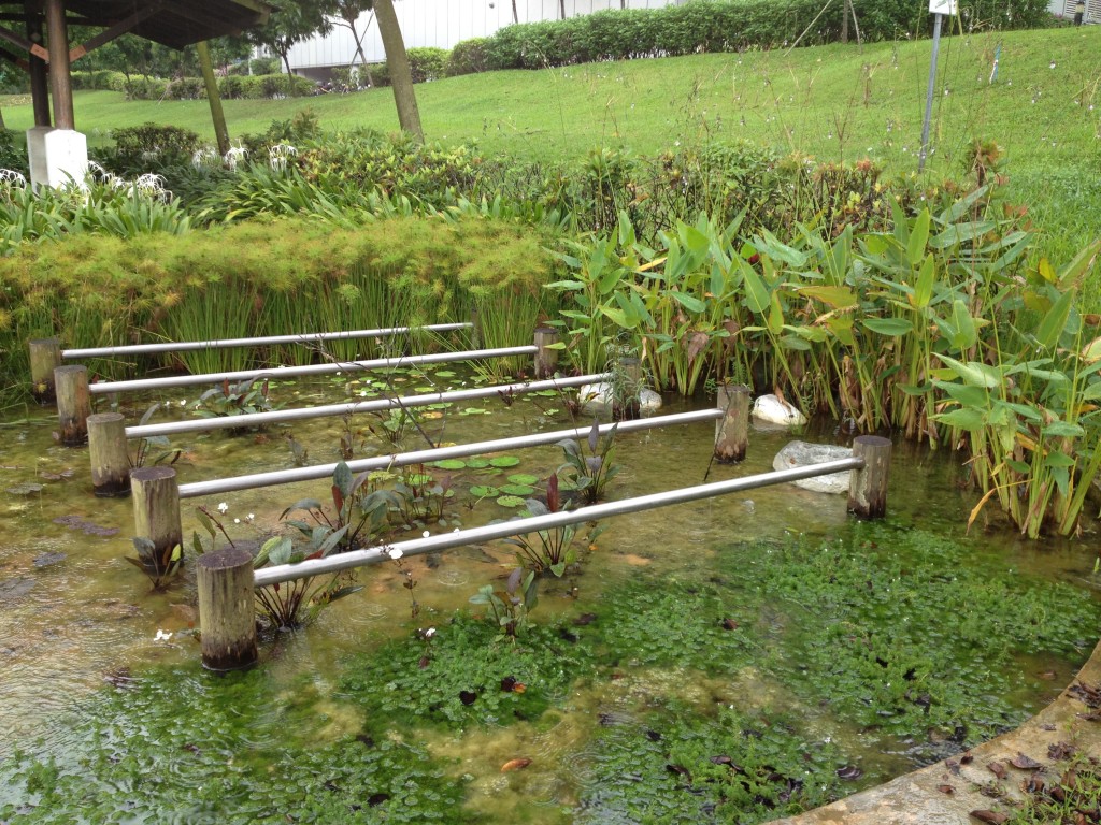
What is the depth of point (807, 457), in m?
3.83
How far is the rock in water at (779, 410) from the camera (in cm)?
451.6
